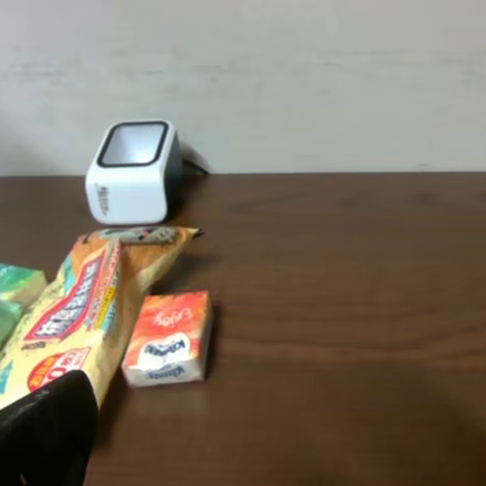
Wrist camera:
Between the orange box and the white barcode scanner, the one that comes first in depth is the orange box.
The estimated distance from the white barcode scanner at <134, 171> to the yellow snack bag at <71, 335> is 23 cm.
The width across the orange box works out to 5 cm.
